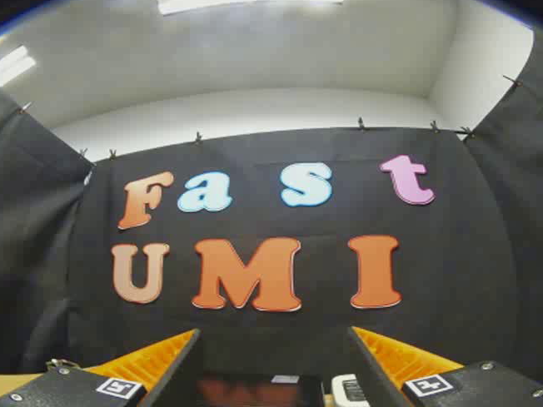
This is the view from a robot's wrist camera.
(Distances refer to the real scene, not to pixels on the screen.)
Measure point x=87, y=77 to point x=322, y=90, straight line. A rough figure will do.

2.1 m

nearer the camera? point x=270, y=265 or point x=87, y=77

point x=270, y=265

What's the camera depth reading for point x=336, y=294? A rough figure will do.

0.7 m

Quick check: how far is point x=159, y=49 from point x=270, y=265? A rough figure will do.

2.0 m

